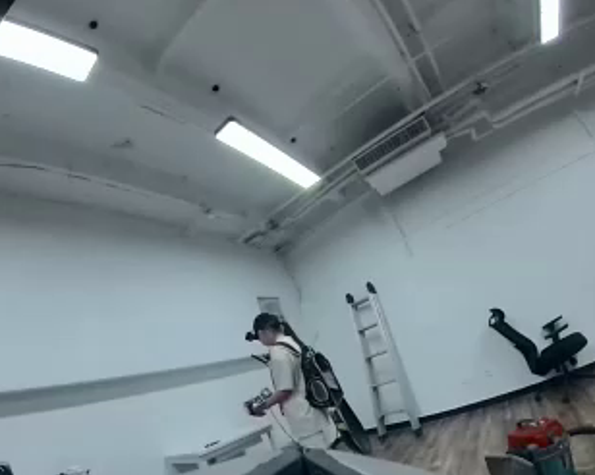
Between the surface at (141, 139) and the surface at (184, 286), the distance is 153 centimetres.
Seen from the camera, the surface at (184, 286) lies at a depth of 304 centimetres.
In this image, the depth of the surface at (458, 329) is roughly 307 centimetres.
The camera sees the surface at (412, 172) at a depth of 354 centimetres.
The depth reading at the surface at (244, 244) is 422 centimetres.
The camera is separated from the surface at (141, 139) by 258 centimetres.
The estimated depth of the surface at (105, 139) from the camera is 240 centimetres.
